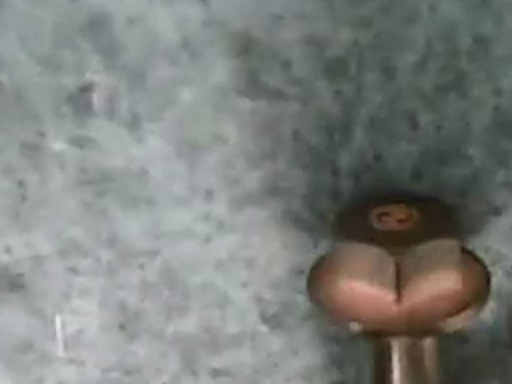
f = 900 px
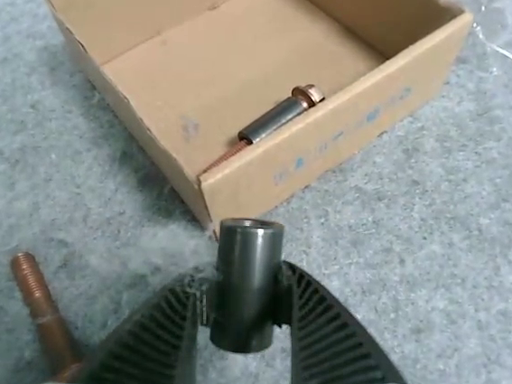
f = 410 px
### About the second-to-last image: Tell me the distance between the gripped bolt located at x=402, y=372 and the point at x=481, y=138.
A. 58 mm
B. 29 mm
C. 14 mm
B.

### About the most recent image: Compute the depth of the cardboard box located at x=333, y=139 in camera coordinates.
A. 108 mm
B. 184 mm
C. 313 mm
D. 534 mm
B.

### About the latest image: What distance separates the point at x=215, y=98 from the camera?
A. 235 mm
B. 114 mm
A.

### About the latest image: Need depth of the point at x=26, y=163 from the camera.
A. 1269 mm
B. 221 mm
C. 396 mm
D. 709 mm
B.

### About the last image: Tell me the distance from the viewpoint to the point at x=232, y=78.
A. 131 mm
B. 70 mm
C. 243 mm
C.

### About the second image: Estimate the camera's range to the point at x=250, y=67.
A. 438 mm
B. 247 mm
B.

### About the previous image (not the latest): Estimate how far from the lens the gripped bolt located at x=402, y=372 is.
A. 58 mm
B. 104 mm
B.

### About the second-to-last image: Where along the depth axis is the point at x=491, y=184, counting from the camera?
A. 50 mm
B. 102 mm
B.

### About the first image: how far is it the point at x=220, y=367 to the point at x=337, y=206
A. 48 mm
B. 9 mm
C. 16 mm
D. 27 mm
D.

